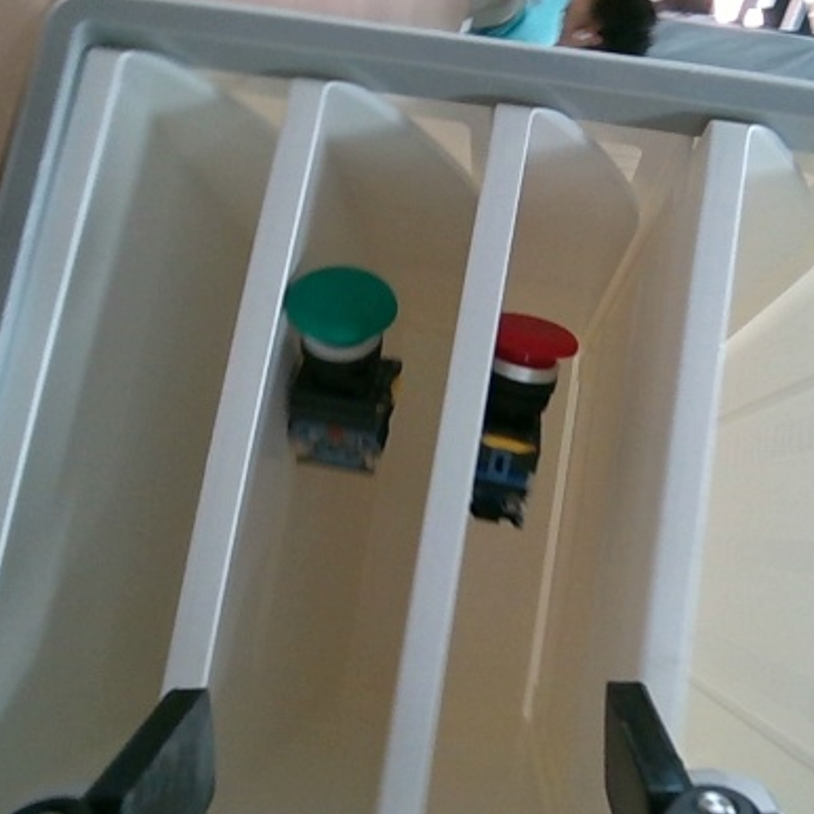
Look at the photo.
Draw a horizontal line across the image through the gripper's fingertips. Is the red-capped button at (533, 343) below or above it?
The red-capped button at (533, 343) appears above the gripper's fingertips in the image.

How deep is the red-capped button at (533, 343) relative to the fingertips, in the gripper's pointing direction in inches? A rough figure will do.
5 inches.

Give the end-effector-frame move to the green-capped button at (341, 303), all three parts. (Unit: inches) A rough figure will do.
Left by 1 inch; up by 3 inches; forward by 5 inches.

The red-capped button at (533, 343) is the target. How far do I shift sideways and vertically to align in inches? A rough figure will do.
Right by 1 inch; up by 3 inches.

